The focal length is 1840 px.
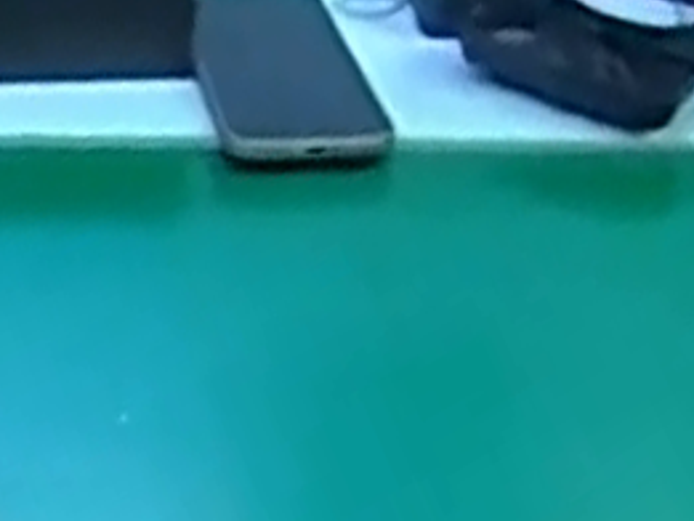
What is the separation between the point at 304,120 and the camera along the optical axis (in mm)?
826

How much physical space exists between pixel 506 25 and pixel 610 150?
0.101 meters

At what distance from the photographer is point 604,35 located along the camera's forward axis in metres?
0.894

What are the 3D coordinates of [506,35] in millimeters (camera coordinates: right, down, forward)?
(76, -107, 887)

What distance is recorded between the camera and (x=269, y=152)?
794 millimetres

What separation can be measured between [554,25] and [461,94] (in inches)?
2.96

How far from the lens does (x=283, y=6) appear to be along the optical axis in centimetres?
91.9

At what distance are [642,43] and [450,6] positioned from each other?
3.67 inches

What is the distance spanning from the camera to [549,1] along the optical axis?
0.924 metres

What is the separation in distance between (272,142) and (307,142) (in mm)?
15

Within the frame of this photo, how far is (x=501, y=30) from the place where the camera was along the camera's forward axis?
2.920ft

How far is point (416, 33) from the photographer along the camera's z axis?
903mm

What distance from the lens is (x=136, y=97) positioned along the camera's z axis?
825mm

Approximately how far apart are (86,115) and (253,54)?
0.098 metres

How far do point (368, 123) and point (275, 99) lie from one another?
47mm

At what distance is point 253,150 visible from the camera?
2.608ft

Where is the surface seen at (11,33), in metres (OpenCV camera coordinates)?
(-0.141, -0.096, 0.772)

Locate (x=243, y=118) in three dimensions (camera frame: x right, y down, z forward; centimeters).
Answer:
(-4.7, -6.4, 82.9)
